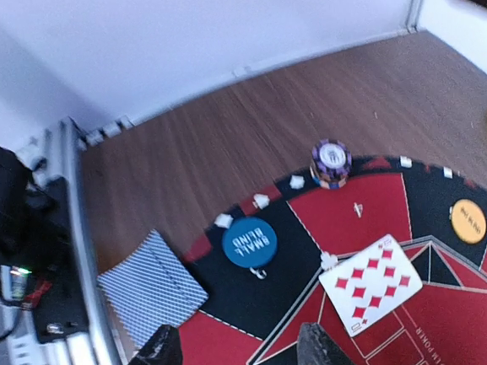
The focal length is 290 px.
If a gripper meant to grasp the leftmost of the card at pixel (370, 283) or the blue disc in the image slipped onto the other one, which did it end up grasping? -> the card
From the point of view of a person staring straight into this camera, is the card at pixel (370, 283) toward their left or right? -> left
